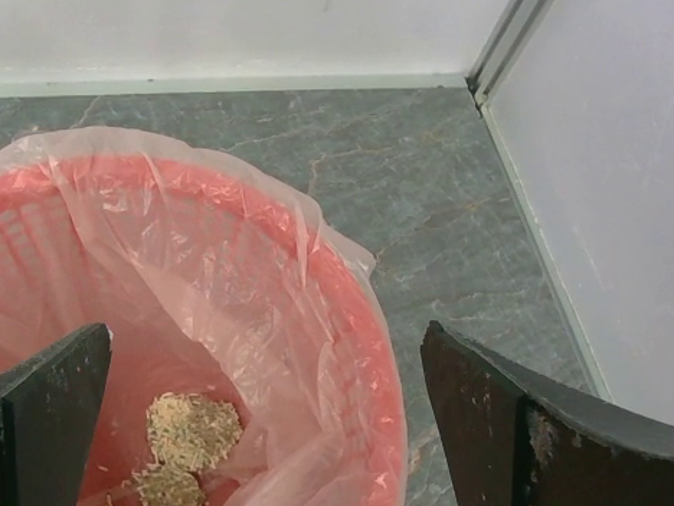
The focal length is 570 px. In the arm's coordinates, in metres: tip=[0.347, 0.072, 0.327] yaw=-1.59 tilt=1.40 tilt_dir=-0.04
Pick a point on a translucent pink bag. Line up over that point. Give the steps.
Translucent pink bag: at (231, 296)
Going straight down, the gripper lands at: (225, 498)
Offset right in the picture ≈ -0.005 m
Offset up in the picture ≈ 0.084 m
Picture right, in the arm's axes = (cos(yaw), sin(yaw)) = (cos(-1.59), sin(-1.59)) = (-0.019, -1.000)
Picture up, in the arm's axes = (-sin(yaw), cos(yaw)) = (1.000, -0.019)
Move = offset right · picture right + offset up · picture up = -0.005 · (-0.019, -1.000) + 0.084 · (1.000, -0.019) = (0.084, 0.003) m
Goal = tip + move = (0.347, 0.072) + (0.084, 0.003) = (0.431, 0.075) m
Length of the move = √(0.084² + 0.003²) = 0.084 m
Lined up before the move (within 0.02 m)? 0.084 ≥ 0.02, so no
